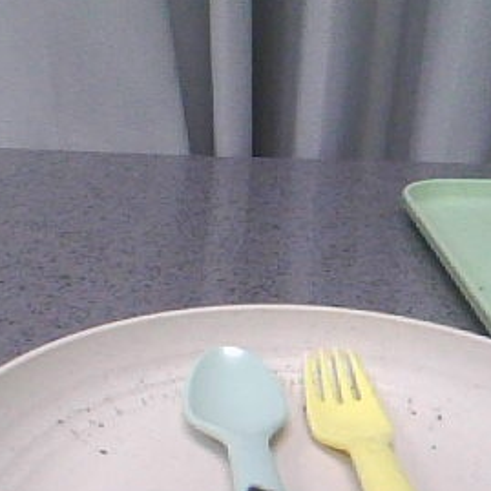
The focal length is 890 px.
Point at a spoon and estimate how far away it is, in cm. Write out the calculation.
Position in the image: (236, 402)
Endpoints: (194, 426), (282, 426)
Size in the image = 282 - 194 = 88 px
Physical size ~ 2.8 cm
Depth = focal length * physical size / size in the image = 890 * 2.8 / 88 = 28.3 cm
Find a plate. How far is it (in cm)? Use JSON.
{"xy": [44, 488], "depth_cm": 25.2}
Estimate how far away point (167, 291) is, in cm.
40.4
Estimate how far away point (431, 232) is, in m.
0.45
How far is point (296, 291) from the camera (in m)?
0.41
